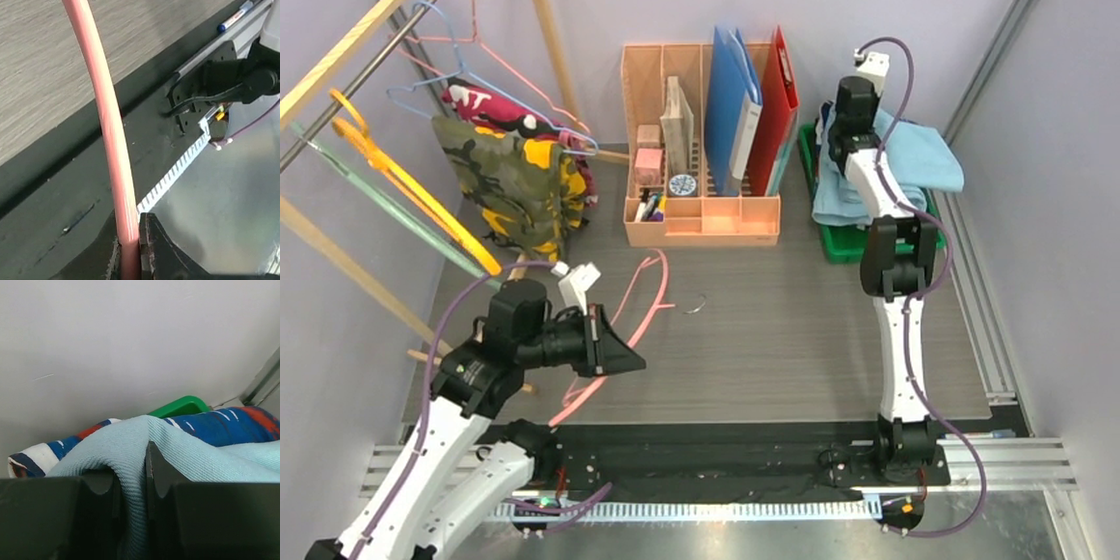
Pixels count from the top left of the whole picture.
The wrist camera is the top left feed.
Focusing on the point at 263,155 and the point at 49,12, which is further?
the point at 263,155

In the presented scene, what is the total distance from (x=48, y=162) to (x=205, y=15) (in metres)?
0.358

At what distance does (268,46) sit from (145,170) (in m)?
0.220

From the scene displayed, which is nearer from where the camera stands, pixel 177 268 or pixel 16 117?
pixel 177 268

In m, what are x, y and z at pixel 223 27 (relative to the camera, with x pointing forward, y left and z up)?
(0.646, -0.140, 0.187)

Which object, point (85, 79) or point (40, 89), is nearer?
point (40, 89)

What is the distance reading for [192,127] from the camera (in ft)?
1.853

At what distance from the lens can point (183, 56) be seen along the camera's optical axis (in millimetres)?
562

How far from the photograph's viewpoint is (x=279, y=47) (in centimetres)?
47.5

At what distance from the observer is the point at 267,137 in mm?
787

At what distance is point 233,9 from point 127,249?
26.02 inches

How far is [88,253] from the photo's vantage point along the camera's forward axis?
94 mm

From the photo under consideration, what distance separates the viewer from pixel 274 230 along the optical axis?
33.11 inches

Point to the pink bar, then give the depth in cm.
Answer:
[106, 118], 10.8 cm

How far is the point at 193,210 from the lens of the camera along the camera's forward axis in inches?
22.77

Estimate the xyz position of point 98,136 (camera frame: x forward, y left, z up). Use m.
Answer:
(0.431, 0.047, 0.003)

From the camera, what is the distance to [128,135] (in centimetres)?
46.5

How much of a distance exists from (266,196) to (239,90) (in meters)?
0.352
